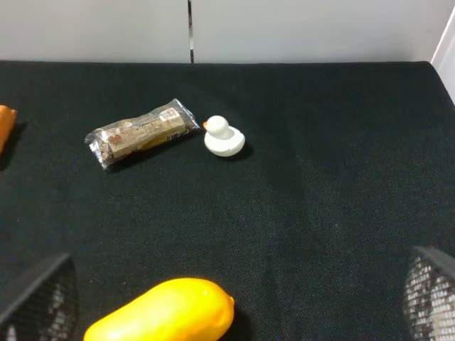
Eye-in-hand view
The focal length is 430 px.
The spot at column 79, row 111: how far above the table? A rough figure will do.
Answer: About 0.00 meters
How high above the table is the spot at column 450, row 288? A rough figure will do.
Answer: About 0.29 meters
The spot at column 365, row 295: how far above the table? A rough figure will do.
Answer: About 0.00 meters
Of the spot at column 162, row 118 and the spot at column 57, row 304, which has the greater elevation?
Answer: The spot at column 57, row 304
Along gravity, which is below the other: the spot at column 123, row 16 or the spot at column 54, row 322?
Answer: The spot at column 123, row 16
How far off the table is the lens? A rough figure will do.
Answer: About 0.38 meters
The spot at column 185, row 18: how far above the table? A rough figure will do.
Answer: About 0.06 meters
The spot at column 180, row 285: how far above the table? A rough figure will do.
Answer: About 0.04 meters
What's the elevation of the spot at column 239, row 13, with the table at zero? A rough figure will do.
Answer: About 0.06 meters
